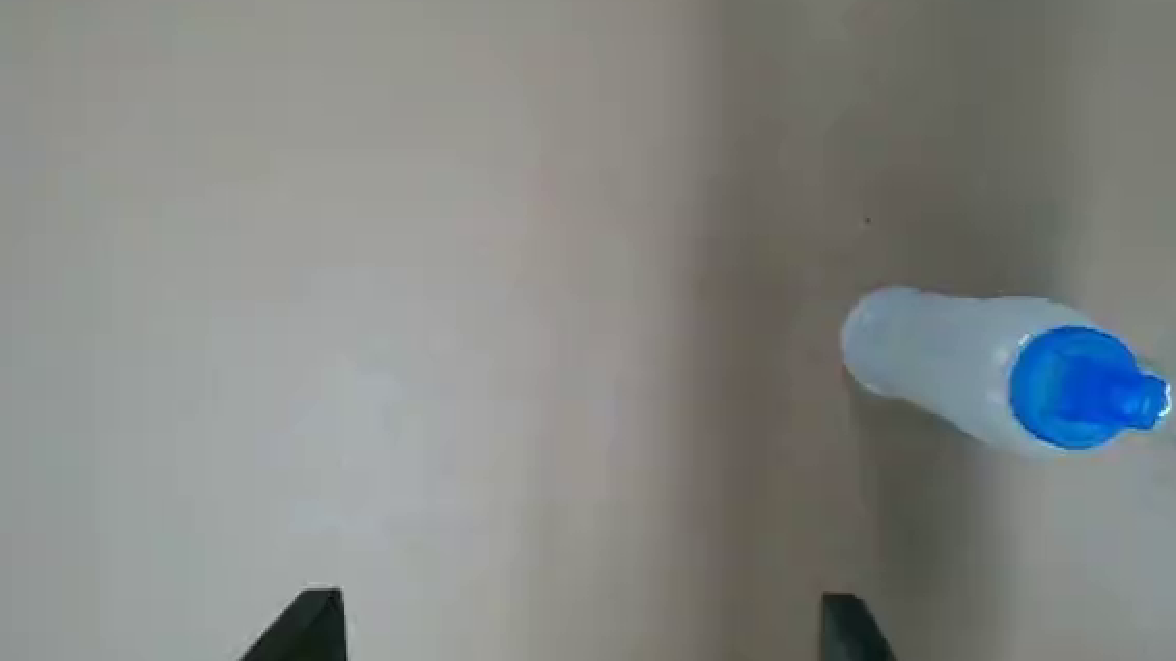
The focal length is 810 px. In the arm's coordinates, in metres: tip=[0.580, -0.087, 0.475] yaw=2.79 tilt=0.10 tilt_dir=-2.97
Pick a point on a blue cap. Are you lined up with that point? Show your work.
Blue cap: at (1079, 390)
Where the gripper would land: (576, 364)
Gap right in the image ≈ 0.244 m
Gap up in the image ≈ 0.008 m, after correcting for the viewing angle (in raw pixels, the point is below the landing spot)
Image right, in the arm's axes = (cos(yaw), sin(yaw)) = (cos(2.79), sin(2.79)) = (-0.939, 0.344)
Image up, in the arm's axes = (-sin(yaw), cos(yaw)) = (-0.344, -0.939)
Move = gap right × image right + gap up × image up = 0.244 × (-0.939, 0.344) + 0.008 × (-0.344, -0.939) = (-0.232, 0.076) m
Target = tip + move = (0.580, -0.087) + (-0.232, 0.076) = (0.348, -0.011) m
Distance to move = √((-0.232)² + 0.076²) = 0.244 m
Lined up (within 0.02 m)? 0.244 ≥ 0.02, so no
